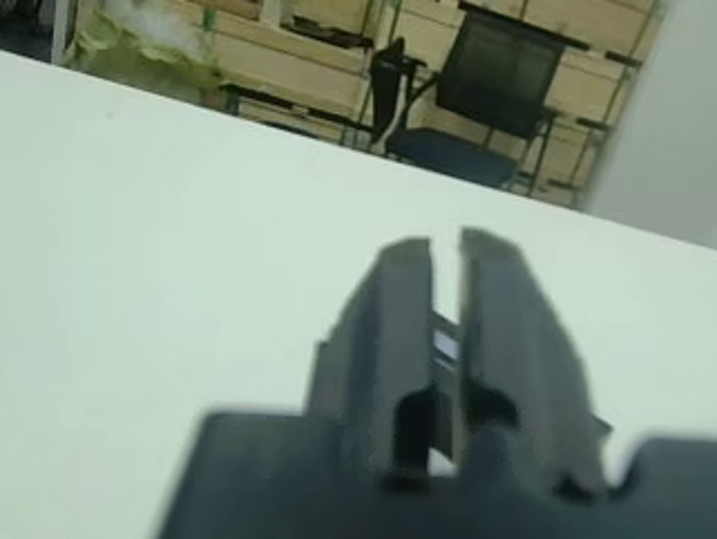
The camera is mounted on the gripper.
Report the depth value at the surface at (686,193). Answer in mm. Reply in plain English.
I'd say 2777 millimetres.
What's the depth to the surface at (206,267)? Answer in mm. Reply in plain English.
It's roughly 365 millimetres from the lens.
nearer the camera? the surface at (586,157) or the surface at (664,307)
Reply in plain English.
I'd say the surface at (664,307).
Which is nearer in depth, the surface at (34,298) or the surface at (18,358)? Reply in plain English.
The surface at (18,358) sits closer.
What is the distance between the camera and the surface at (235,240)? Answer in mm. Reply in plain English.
It's about 408 millimetres away.
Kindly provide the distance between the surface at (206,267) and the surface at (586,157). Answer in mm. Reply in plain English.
2833 millimetres
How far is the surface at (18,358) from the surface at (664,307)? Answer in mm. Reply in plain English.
Somewhere around 431 millimetres.
